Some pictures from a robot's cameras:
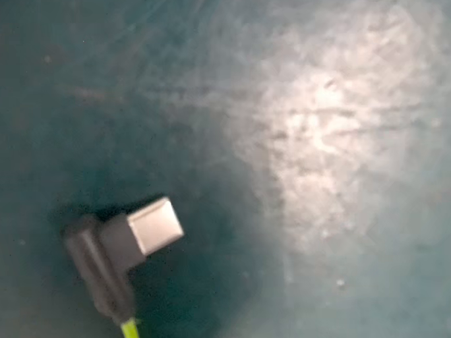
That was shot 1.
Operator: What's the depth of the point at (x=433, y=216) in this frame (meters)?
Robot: 0.093 meters
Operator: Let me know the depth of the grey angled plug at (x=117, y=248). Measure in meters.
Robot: 0.083 meters
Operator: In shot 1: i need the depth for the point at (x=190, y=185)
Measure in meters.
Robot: 0.082 meters
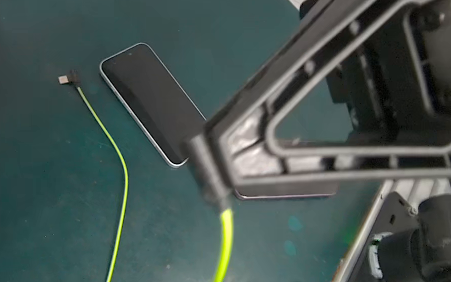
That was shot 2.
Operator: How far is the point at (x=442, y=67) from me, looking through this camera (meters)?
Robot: 0.102 meters
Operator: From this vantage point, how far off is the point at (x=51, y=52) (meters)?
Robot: 0.376 meters
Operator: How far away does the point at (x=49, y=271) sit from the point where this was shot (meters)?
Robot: 0.300 meters
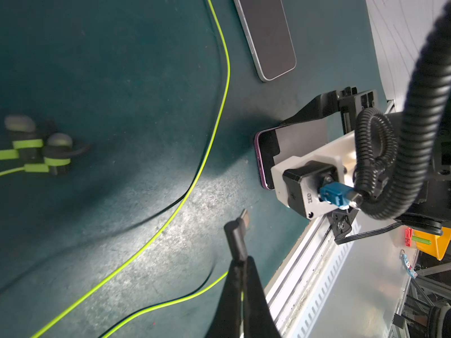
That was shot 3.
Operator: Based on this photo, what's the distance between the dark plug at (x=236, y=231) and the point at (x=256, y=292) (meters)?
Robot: 0.023 meters
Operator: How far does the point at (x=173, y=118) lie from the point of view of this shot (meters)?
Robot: 0.176 meters
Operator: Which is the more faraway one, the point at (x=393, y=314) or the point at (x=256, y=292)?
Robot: The point at (x=393, y=314)
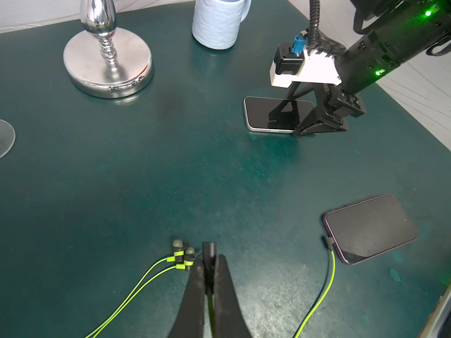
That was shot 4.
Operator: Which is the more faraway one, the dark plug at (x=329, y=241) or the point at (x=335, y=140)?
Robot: The point at (x=335, y=140)
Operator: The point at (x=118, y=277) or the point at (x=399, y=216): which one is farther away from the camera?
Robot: The point at (x=399, y=216)
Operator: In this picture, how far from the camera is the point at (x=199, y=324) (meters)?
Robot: 0.062 meters
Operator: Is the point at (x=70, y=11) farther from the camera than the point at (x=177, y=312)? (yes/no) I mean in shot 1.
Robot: No
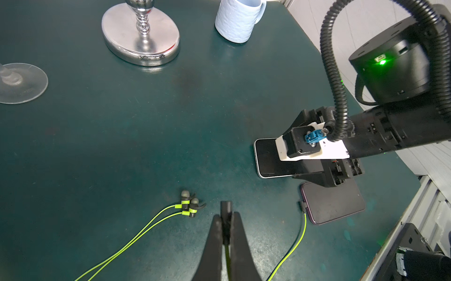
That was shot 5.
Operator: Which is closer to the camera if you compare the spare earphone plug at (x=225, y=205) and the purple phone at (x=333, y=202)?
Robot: The spare earphone plug
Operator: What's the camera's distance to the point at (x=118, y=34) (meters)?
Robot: 0.296 meters
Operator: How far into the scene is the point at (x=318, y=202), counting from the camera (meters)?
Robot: 0.311 meters
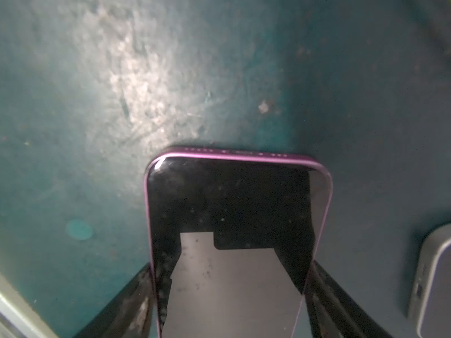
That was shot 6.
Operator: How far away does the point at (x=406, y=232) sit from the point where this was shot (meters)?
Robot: 0.091 meters
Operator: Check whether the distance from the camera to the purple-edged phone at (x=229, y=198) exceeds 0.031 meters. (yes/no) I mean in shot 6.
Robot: Yes
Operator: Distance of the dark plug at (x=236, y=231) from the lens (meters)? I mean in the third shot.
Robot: 0.086 meters
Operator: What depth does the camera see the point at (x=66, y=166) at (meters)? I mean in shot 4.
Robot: 0.242 meters
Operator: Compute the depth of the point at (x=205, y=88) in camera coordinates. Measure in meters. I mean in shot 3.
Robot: 0.191 meters
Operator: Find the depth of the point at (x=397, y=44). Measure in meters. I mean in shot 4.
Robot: 0.230 meters
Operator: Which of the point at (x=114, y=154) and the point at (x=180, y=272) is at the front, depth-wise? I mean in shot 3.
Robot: The point at (x=114, y=154)
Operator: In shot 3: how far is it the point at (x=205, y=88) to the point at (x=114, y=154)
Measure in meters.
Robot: 0.100 meters
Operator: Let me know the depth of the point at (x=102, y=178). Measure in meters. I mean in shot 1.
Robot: 0.079 meters
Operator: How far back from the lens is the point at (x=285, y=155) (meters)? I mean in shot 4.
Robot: 0.346 meters
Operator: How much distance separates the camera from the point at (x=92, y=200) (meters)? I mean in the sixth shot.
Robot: 0.086 meters
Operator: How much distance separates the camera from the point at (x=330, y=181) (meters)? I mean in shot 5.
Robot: 0.227 meters
